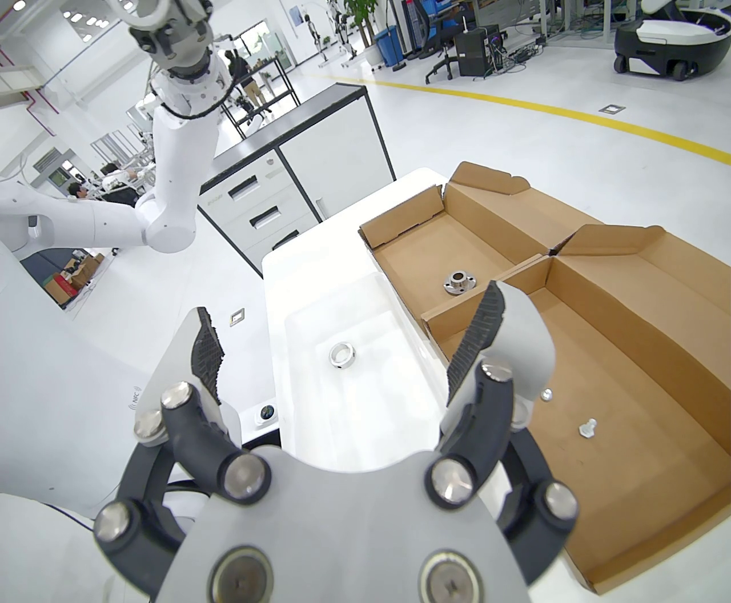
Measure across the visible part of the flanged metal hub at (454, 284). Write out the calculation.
Physical span ≈ 5.3 cm
Endpoints: (445, 289), (471, 276)
Span in the image = √((471 - 445)² + (289 - 276)²) = 29 px
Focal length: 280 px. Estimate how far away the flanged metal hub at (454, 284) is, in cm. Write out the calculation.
Distance = focal length · physical span / span in the image = 280 · 5.3 / 29 = 51.2 cm
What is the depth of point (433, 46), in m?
3.468
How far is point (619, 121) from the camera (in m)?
1.583
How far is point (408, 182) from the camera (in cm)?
81.6
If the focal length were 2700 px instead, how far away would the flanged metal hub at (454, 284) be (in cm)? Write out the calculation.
Distance = focal length · physical span / span in the image = 2700 · 5.3 / 29 = 493.4 cm
